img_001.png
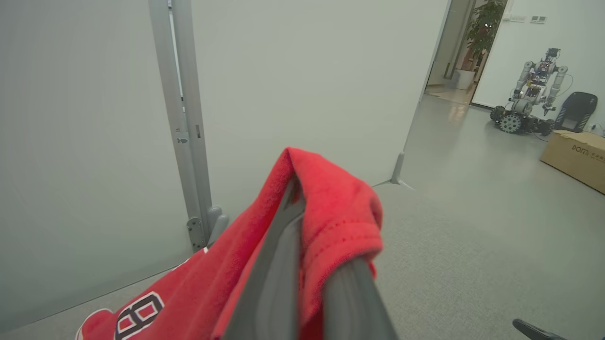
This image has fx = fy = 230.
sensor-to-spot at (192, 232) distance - 26in
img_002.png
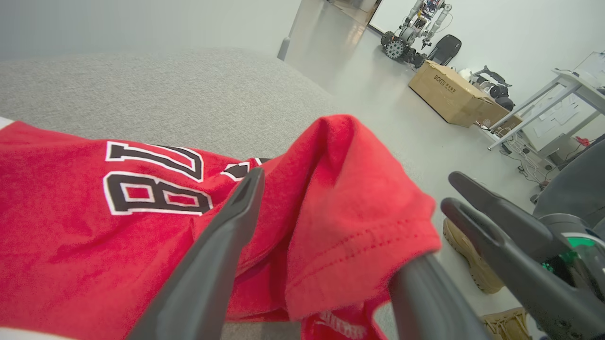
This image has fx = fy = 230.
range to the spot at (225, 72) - 14in
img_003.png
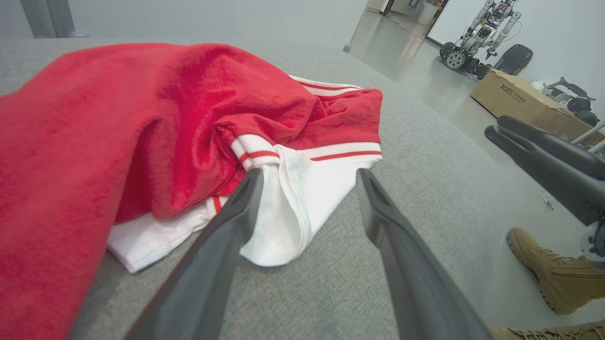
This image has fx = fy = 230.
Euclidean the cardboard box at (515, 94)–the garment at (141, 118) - 94in
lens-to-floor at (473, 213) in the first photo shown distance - 49in
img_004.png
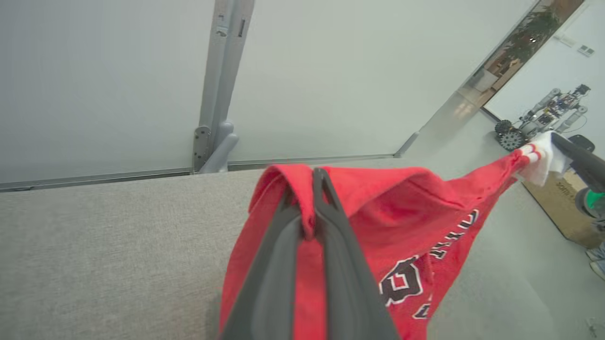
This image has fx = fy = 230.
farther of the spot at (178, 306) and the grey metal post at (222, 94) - the grey metal post at (222, 94)
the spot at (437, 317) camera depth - 12in
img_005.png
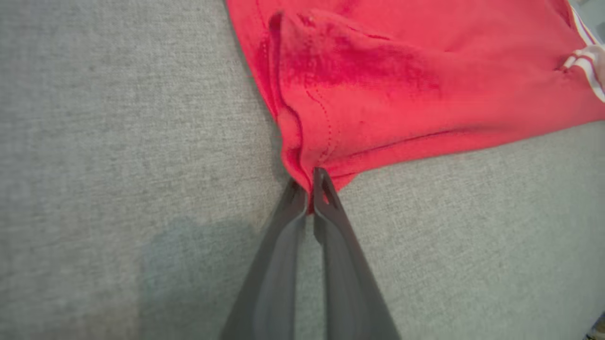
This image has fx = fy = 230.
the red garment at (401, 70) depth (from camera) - 5in
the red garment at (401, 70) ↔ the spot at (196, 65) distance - 4in
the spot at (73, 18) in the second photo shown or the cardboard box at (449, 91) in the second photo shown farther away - the cardboard box at (449, 91) in the second photo shown
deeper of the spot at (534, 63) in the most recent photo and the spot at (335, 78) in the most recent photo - the spot at (534, 63) in the most recent photo
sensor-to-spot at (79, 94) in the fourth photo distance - 16in
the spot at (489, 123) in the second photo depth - 90in
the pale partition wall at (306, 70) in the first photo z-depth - 27in
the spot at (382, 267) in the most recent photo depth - 4in
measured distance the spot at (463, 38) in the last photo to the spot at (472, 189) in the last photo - 4in
